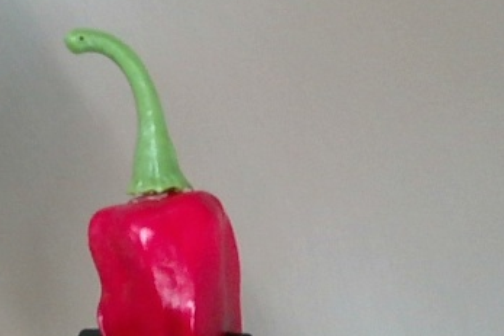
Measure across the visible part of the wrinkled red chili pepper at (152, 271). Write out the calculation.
Real span ≈ 3.8 cm
Endpoints: (99, 273), (240, 270)
Span in pixels = √((240 − 99)² + (273 − 270)²) = 141 px
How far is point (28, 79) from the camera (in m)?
0.342
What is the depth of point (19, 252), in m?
0.340
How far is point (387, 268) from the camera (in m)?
0.347
